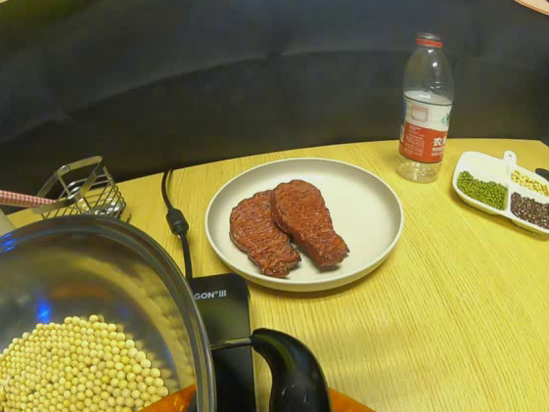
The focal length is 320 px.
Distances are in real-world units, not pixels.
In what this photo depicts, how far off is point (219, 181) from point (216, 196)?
9.4 centimetres

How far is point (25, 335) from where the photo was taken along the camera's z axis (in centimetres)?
16.6

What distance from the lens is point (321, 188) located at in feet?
1.25

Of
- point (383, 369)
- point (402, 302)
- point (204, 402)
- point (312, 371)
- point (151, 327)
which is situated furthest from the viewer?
point (402, 302)

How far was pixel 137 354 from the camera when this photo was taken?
15.7 centimetres

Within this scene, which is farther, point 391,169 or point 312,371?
point 391,169

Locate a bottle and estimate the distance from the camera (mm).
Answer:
(426, 106), 323 mm

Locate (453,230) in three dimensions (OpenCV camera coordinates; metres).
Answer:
(0.200, 0.022, 0.308)

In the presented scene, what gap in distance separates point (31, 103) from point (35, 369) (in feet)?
1.31

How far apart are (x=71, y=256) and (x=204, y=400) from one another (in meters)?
0.16

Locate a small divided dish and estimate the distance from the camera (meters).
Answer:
[507,191], 0.333 meters

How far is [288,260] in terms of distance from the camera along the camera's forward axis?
0.896ft

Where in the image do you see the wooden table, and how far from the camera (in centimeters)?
(499, 322), 20.7 centimeters

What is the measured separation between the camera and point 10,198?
21.8 cm

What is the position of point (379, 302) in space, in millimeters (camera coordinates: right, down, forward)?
(92, 91, 246)

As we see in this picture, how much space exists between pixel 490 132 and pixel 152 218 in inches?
23.96

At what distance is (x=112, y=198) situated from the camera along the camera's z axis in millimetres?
375

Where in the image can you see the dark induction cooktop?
(225, 310)

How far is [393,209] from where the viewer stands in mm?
314

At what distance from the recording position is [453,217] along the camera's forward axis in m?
0.33

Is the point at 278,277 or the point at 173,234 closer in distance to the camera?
the point at 278,277
